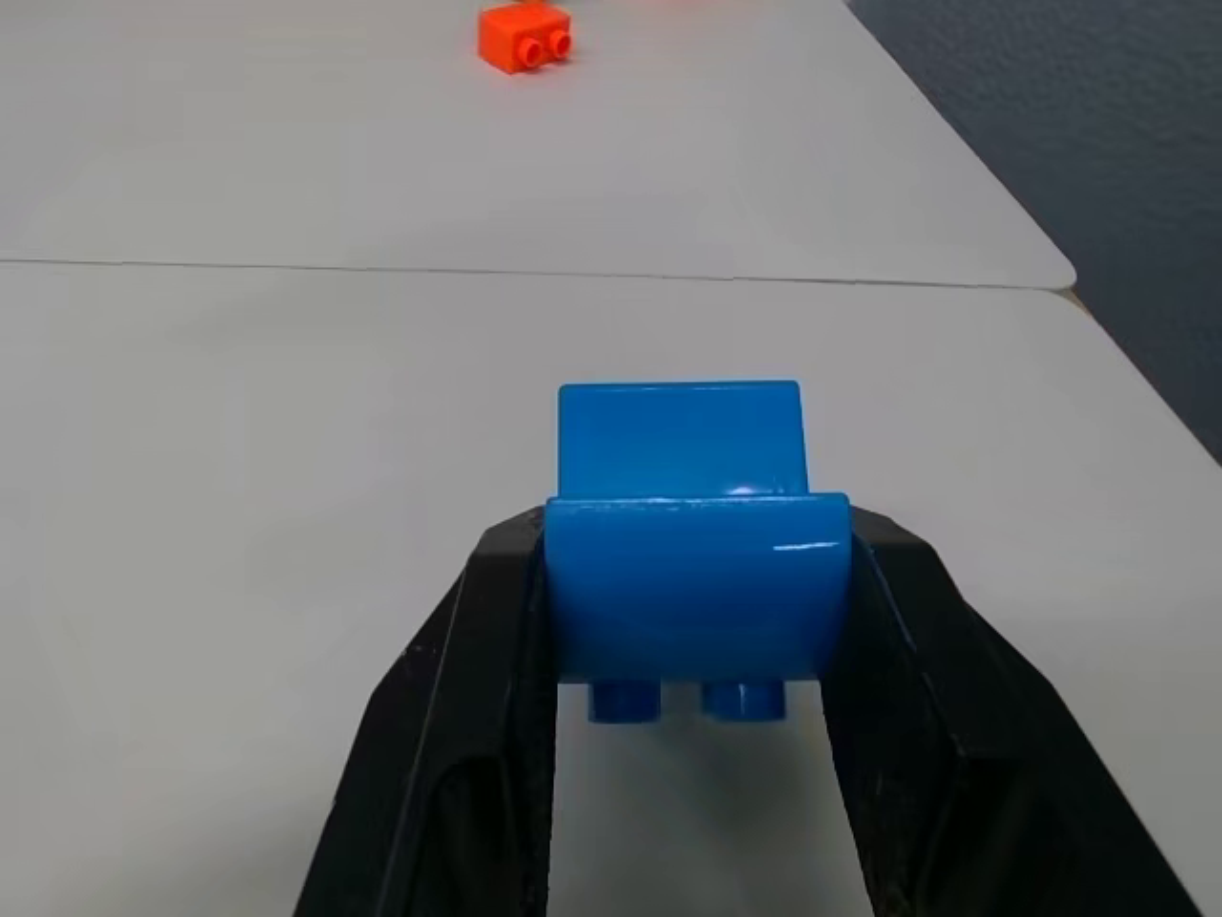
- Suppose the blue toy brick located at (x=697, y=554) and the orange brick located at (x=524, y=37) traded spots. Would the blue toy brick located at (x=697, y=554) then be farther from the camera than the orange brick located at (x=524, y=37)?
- yes
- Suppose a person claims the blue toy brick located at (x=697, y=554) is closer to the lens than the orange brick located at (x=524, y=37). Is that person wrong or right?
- right
